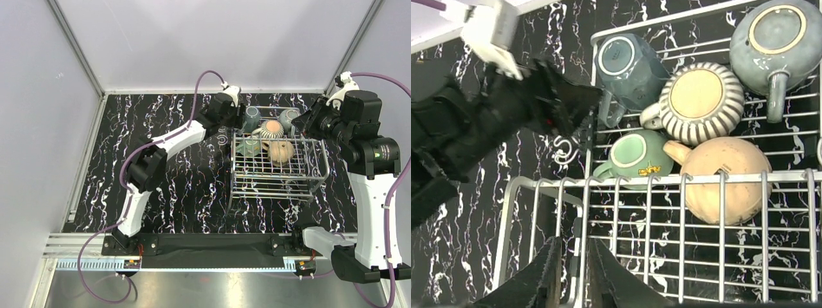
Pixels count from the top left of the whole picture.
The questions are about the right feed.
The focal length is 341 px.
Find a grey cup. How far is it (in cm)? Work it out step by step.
Location: (777, 34)
Edges: (737, 27), (808, 75)
Apparent size = sqrt((808 - 737)^2 + (75 - 27)^2) = 86 px
Real size: about 9.2 cm
Distance from the camera = focal length * real size / apparent size = 341 * 9.2 / 86 = 36.5 cm
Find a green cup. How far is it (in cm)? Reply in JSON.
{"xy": [638, 156], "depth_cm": 43.9}
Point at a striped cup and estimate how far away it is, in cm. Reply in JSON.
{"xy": [696, 101], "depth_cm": 39.6}
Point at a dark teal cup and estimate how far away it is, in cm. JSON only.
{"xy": [630, 65], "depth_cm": 40.4}
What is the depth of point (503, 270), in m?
0.344
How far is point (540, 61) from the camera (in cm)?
34.6
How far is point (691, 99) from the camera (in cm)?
39.9
